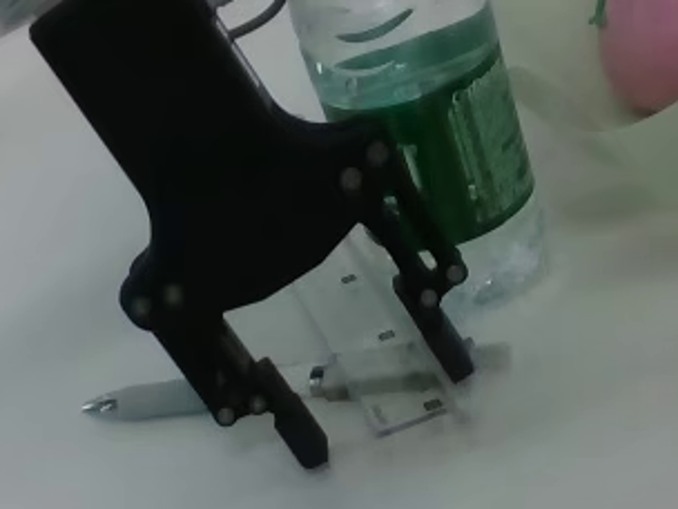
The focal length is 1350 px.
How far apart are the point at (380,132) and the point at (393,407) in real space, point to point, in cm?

10.4

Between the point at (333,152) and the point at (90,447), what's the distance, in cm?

16.5

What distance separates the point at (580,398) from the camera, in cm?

40.2

